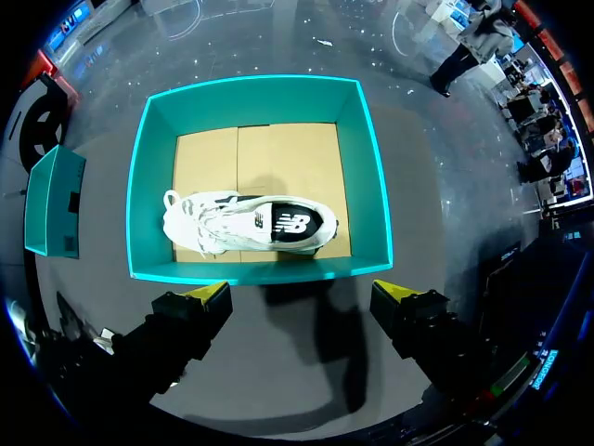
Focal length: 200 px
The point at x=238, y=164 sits 0.363 m from the camera.
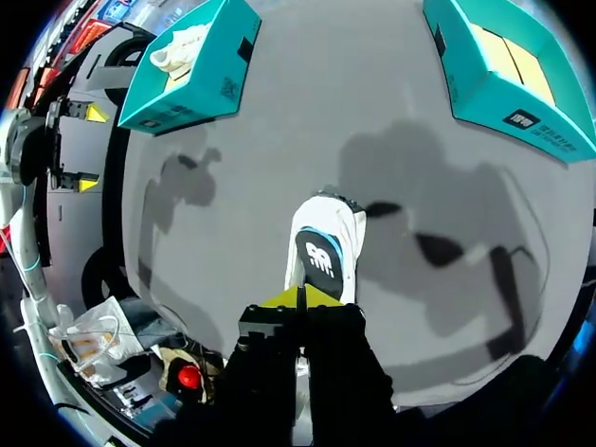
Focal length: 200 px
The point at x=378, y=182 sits 0.274 m from the camera.
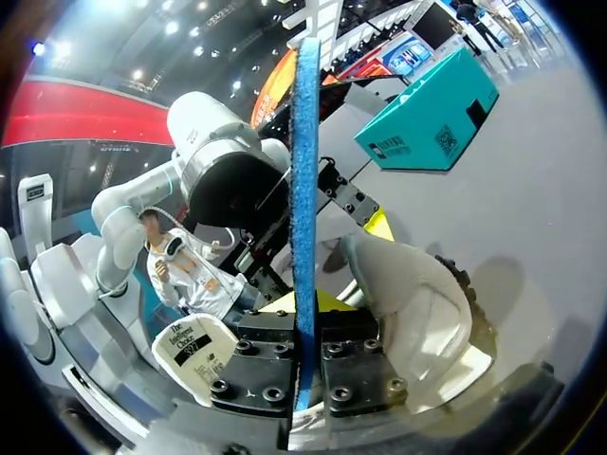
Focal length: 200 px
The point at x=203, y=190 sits 0.123 m from the camera.
